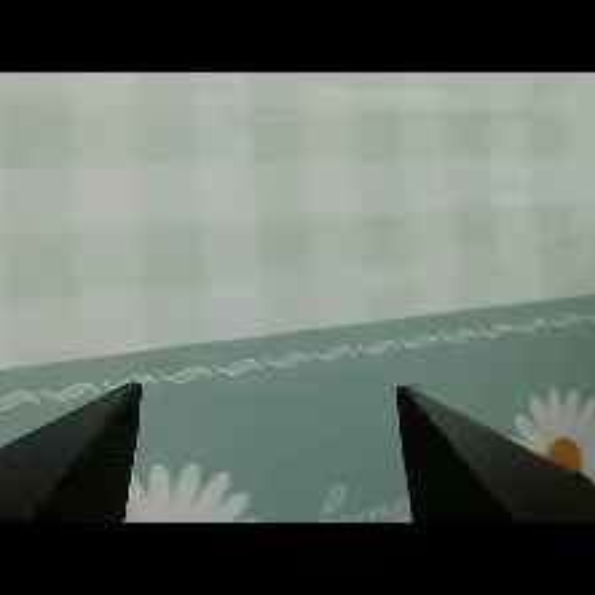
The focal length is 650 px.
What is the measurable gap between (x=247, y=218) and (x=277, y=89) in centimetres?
8.9

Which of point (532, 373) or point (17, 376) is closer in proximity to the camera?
point (17, 376)

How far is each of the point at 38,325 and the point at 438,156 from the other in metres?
0.297

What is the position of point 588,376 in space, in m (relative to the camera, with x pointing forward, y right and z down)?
(0.514, 0.229, 0.063)

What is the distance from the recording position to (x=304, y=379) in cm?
42.4

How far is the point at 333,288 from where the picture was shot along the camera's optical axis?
17.15 inches

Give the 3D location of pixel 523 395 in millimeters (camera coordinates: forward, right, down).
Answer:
(490, 171, 74)

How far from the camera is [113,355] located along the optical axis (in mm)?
379

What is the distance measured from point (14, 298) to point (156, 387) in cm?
9.6

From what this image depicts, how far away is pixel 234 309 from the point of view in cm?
40.9

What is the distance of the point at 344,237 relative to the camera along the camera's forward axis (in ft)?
1.445

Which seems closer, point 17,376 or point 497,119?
point 17,376

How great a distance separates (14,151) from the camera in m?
0.366

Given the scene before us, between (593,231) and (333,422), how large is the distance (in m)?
0.270

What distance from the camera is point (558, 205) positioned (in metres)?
0.512

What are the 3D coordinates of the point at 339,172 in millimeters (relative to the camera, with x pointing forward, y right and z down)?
(441, 28, -85)

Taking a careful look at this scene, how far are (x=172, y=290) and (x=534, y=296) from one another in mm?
278

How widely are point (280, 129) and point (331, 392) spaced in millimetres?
178

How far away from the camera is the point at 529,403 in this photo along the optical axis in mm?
491

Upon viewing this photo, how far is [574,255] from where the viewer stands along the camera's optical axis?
51.6 centimetres
